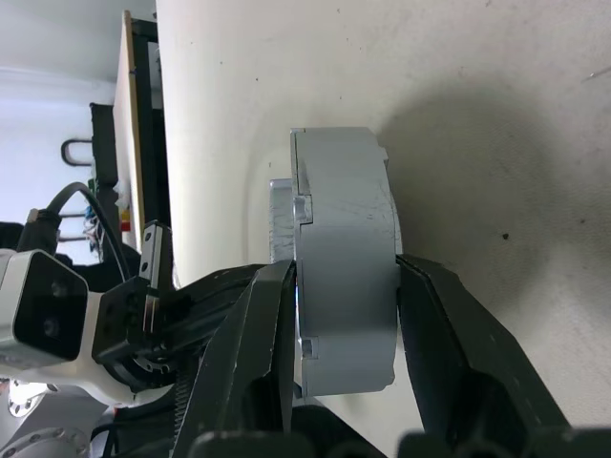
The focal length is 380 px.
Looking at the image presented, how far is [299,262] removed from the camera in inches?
3.59

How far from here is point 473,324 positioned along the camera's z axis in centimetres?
6.7

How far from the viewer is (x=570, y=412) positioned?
0.331ft

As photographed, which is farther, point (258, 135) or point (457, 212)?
point (258, 135)

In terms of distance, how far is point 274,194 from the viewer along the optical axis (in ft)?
0.42

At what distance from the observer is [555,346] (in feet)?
0.33

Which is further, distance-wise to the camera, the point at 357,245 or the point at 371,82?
the point at 371,82

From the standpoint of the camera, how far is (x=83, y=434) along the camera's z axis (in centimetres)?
27.2

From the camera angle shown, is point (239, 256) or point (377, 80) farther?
point (239, 256)

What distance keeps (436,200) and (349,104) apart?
66 mm

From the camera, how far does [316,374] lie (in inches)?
3.99

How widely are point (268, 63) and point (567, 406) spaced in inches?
8.87

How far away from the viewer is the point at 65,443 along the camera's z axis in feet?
0.85

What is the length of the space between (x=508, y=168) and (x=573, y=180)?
0.02 metres

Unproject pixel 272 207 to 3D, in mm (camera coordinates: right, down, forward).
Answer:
(-10, -7, 128)

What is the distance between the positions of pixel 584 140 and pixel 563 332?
1.96 inches

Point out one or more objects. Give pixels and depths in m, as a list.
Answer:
- motor housing (344, 259): 0.091 m

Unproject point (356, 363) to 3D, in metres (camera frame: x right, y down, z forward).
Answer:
(0.015, 0.035, 0.099)
